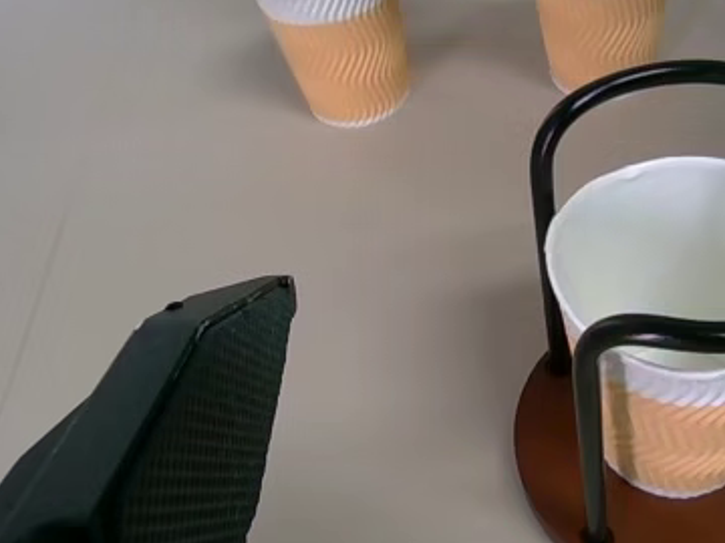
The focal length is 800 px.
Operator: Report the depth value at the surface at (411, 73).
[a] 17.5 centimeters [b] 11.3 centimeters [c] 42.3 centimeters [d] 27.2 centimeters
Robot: c
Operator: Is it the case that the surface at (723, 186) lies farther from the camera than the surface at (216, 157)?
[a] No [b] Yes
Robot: a
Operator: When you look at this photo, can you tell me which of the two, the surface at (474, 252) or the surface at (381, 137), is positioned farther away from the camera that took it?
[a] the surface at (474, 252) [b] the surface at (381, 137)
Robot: b
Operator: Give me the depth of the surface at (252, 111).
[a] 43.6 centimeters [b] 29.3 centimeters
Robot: a
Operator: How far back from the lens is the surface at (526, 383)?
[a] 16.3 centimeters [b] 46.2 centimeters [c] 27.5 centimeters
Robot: c
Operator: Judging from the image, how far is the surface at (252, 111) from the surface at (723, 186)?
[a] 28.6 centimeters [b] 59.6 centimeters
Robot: a
